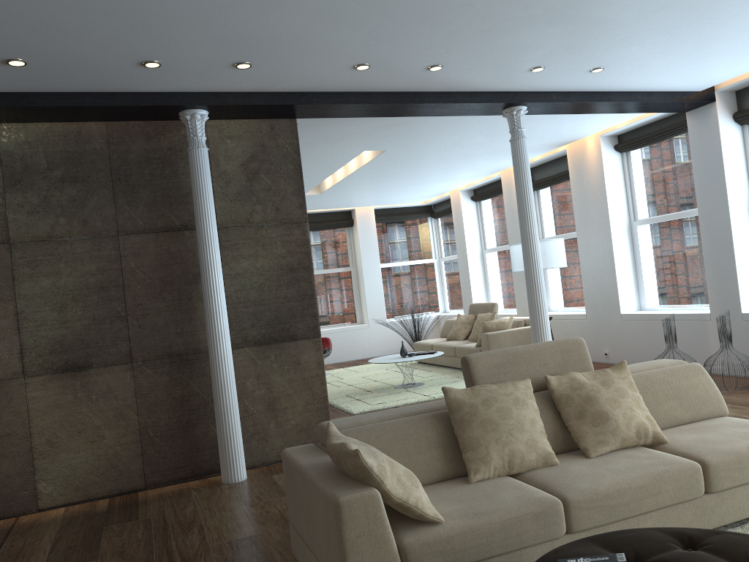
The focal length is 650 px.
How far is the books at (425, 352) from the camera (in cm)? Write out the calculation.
Edge pixels: (412, 353), (436, 352)
Actual size ~ 32.0 cm
Size in pixels = sqrt((436 - 412)**2 + (353 - 352)**2) = 24 px
Depth = focal length * actual size / size in pixels = 650 * 32.0 / 24 = 866.7 cm
